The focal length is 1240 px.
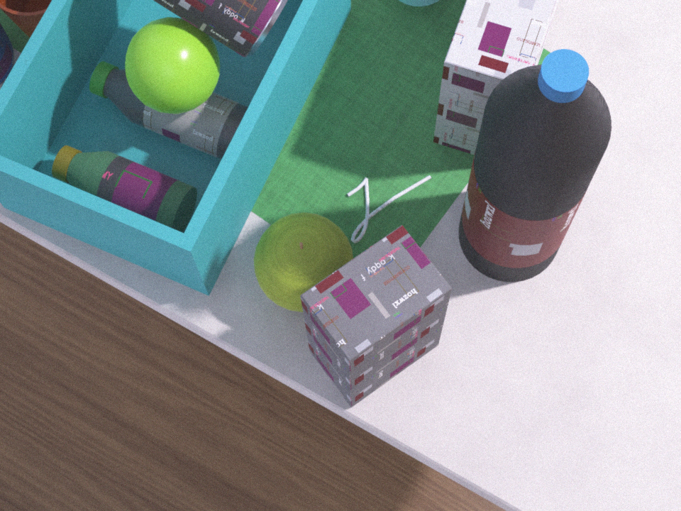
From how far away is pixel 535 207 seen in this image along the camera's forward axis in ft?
2.91

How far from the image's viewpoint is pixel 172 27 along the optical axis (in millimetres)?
997

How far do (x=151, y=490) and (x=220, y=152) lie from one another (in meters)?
0.92

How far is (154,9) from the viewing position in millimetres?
1144

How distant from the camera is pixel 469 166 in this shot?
109.3cm

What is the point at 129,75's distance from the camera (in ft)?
3.30

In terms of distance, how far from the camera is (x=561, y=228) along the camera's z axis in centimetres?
95.5

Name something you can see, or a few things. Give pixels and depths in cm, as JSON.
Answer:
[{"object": "box", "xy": [376, 315], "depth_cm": 87.9}]

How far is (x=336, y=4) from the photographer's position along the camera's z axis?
108.0 cm

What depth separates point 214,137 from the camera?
1.05 metres

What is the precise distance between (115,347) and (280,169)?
0.90 meters

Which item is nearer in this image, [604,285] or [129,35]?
[604,285]

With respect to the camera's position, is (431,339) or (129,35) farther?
(129,35)

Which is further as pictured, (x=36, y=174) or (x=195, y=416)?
(x=195, y=416)

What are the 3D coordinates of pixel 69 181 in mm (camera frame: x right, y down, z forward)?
(-231, -63, 1060)

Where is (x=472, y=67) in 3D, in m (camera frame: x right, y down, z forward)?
(0.101, -0.144, 0.951)

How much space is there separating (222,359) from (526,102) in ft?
3.84

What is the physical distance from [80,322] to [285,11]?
92.8 centimetres
